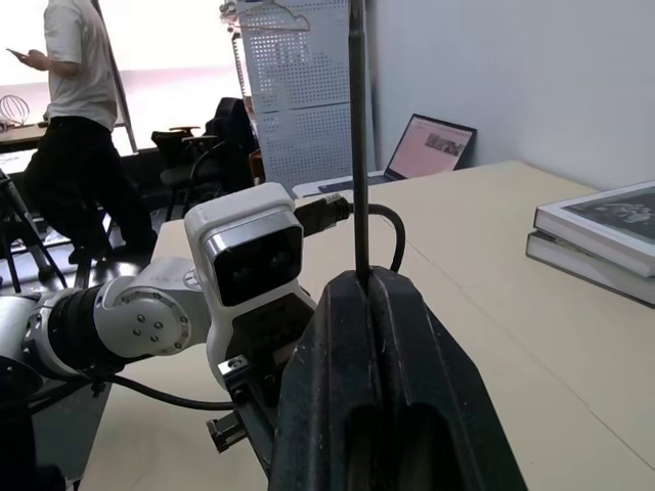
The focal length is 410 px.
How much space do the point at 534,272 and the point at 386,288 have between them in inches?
19.08

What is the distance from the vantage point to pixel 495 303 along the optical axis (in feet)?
1.475

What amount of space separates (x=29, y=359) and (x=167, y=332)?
10.1cm

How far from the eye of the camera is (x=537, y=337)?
1.292 ft

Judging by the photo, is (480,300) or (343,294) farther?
(480,300)

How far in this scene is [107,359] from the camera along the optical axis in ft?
0.904

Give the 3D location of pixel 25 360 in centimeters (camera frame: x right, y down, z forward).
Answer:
(-20.4, 7.4, 27.0)

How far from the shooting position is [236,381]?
0.187 meters

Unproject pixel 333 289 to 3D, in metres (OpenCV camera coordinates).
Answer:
(0.002, 0.008, 0.084)

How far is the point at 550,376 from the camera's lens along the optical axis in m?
0.348

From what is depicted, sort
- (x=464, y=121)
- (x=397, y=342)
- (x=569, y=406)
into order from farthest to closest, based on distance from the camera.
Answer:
(x=464, y=121) → (x=569, y=406) → (x=397, y=342)

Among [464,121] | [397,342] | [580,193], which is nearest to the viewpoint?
[397,342]

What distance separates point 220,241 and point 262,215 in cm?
2.4

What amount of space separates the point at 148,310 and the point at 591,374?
35.8cm

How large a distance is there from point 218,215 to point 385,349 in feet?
0.415

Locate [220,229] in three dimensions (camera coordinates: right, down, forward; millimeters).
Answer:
(-46, -9, 174)

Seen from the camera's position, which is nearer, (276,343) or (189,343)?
(276,343)

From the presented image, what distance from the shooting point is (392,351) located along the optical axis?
2.63 inches

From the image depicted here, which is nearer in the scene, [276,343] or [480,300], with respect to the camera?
[276,343]

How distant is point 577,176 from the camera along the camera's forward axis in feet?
2.479

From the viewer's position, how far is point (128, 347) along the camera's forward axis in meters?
0.267

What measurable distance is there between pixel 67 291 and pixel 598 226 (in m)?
0.529

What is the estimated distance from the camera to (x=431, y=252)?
56.9 centimetres
